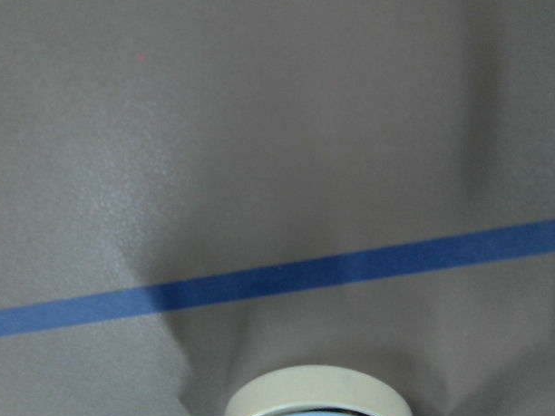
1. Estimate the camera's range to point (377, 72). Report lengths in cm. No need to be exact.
9 centimetres.
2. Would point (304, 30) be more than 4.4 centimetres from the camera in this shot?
Yep.
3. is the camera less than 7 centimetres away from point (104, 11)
Nope.
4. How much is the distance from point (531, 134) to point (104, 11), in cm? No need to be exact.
10 centimetres.
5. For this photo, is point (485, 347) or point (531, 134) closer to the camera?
Point (531, 134).
